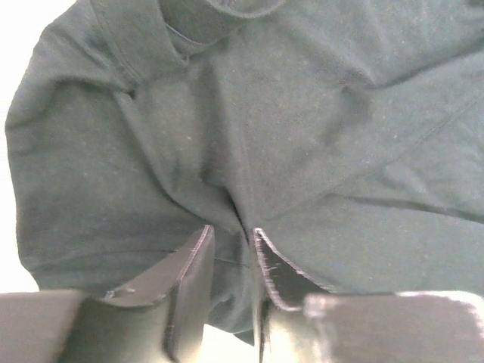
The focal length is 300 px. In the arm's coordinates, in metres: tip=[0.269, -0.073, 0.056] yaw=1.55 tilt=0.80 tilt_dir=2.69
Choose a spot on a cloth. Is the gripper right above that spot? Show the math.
Cloth: at (316, 122)
Going straight down, the gripper lands at: (207, 214)
Offset right in the image ≈ 0.081 m
Offset up in the image ≈ 0.060 m
Image right, in the arm's axes = (cos(yaw), sin(yaw)) = (cos(1.55), sin(1.55)) = (0.021, 1.000)
Image up, in the arm's axes = (-sin(yaw), cos(yaw)) = (-1.000, 0.021)
Move = offset right · image right + offset up · image up = 0.081 · (0.021, 1.000) + 0.060 · (-1.000, 0.021) = (-0.058, 0.082) m
Target = tip + move = (0.269, -0.073) + (-0.058, 0.082) = (0.211, 0.009) m
Length of the move = √((-0.058)² + 0.082²) = 0.100 m
Lined up (within 0.02 m)? 0.100 ≥ 0.02, so no
